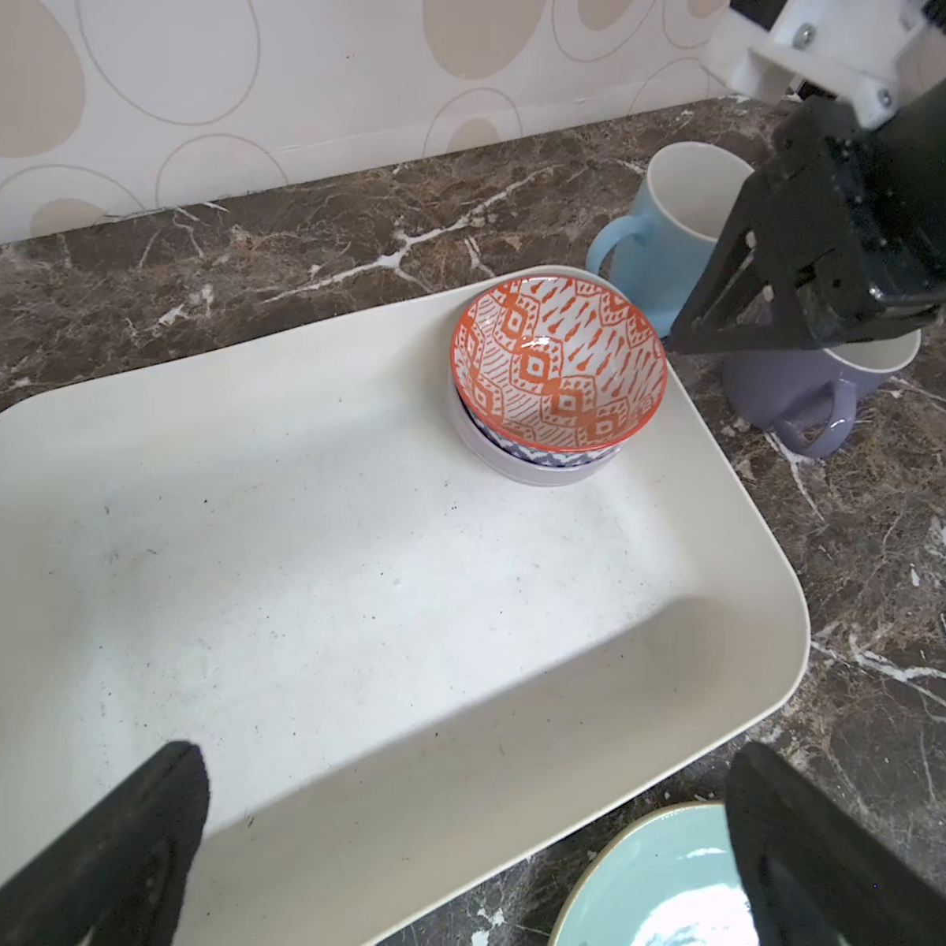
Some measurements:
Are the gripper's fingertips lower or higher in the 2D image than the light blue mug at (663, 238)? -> Lower
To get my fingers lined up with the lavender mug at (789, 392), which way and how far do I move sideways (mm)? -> 218 mm right
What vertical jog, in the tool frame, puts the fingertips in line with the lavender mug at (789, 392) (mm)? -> 26 mm down
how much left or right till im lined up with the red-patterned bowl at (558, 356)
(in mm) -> 63 mm right
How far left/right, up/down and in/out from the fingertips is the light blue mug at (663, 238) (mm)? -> 126 mm right, 61 mm up, 290 mm forward
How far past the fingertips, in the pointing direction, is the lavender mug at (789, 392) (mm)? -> Roughly 272 mm
